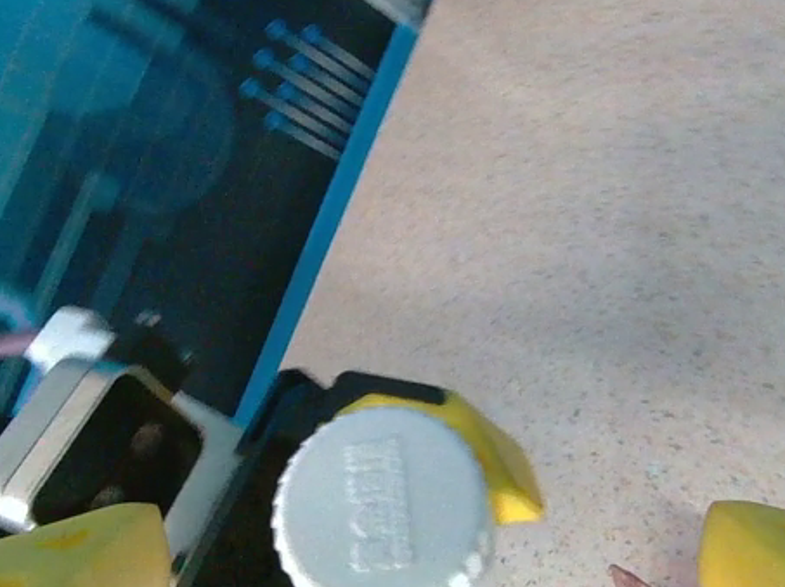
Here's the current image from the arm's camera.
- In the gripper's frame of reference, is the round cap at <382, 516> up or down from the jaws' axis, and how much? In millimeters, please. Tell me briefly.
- Shift 22 millimeters down.
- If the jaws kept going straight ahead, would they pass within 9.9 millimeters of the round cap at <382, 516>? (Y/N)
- N
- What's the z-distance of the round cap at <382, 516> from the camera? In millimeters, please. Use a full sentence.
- The distance from the camera to the round cap at <382, 516> is 126 millimeters.
